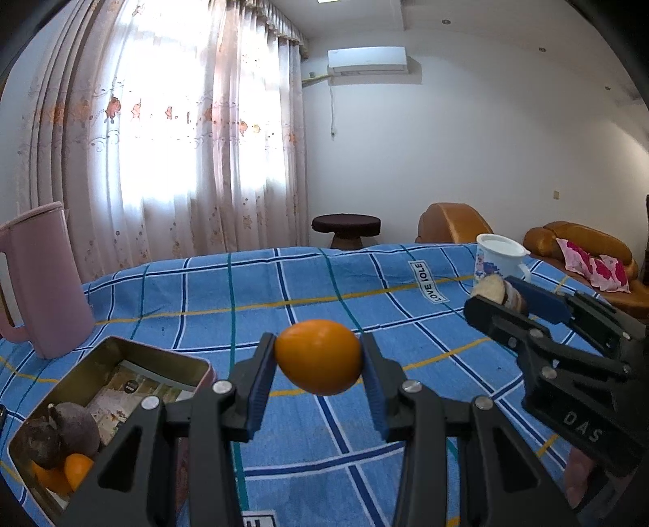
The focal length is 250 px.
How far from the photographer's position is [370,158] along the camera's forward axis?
2.254 meters

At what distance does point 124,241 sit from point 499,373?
118.5cm

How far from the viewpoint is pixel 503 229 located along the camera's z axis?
6.650ft

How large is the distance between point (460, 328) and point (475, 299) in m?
0.206

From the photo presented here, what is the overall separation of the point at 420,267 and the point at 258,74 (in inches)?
77.97

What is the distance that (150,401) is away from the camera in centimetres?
6.2

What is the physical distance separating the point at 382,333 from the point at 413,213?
91.35 inches

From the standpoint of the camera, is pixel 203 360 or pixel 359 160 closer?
pixel 203 360

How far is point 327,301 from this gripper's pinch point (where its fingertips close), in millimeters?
231

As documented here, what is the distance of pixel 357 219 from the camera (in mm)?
2148

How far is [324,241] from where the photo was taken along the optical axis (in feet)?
8.395

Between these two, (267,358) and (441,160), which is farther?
(441,160)

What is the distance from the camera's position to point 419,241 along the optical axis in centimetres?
199.2

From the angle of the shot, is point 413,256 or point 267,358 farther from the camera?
point 413,256

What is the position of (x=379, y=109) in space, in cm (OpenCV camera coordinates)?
(62.3, -168.8, 202.5)

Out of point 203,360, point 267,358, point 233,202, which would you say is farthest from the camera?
point 233,202

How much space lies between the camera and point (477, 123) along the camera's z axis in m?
1.742

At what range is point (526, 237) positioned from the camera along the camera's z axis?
1.878 metres

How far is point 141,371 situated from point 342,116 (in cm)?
266.6

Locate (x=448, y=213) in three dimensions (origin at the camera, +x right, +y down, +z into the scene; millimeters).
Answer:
(766, -372, 1275)

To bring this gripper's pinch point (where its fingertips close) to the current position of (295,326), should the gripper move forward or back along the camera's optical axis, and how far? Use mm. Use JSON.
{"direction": "back", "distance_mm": 24}

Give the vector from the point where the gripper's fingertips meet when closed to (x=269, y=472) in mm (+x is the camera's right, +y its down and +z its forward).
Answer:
(-33, 102, 1)

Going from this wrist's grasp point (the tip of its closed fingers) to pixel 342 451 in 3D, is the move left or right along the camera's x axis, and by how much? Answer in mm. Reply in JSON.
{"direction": "right", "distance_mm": 19}

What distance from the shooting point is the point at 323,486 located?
122 mm

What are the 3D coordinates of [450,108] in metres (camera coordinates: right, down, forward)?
(1.322, -1.683, 1.786)

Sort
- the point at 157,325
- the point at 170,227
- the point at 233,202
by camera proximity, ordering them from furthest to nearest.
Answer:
the point at 233,202 → the point at 170,227 → the point at 157,325

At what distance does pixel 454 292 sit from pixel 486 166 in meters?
2.381
